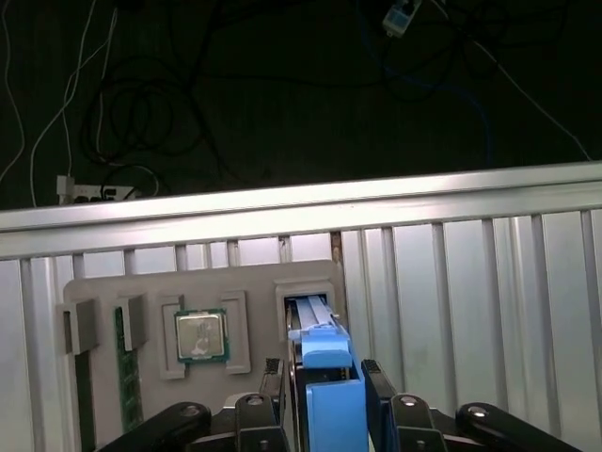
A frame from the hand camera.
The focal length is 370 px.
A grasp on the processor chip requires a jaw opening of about 0.04 metres.
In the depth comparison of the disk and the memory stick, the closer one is the disk.
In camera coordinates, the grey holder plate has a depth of 0.28 metres.
